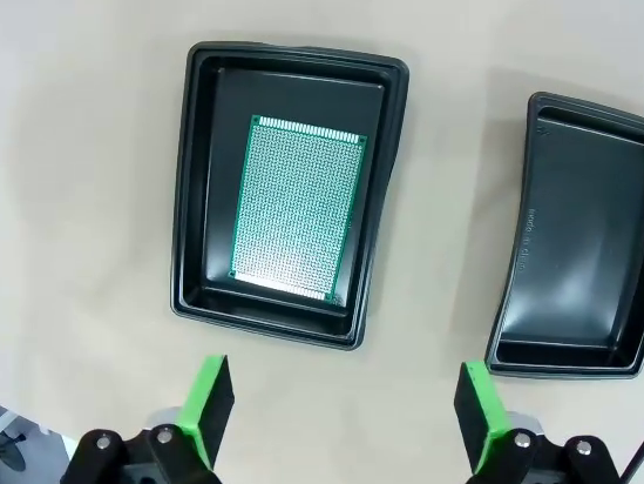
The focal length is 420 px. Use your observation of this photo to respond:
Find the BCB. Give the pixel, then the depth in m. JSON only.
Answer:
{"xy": [297, 209], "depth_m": 0.289}

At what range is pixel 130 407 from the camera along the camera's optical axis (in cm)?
36.3

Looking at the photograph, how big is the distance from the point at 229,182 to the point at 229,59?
0.283ft

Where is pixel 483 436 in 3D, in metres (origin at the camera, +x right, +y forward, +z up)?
(0.043, 0.097, -0.051)

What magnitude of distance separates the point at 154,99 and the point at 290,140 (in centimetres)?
11.1

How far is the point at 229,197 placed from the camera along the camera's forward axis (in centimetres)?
29.4

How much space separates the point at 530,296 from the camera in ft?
0.91

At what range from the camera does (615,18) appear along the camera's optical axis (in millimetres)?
220

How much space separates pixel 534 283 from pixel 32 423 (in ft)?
7.41

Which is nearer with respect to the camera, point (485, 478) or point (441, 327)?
point (485, 478)

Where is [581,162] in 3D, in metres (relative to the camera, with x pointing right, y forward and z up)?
(0.181, 0.251, 0.057)

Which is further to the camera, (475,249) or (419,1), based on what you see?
(475,249)

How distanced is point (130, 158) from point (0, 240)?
19.7cm

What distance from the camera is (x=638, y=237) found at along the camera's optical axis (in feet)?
0.83

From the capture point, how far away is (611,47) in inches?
8.92

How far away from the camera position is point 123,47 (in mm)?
278

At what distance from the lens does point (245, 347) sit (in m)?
0.32
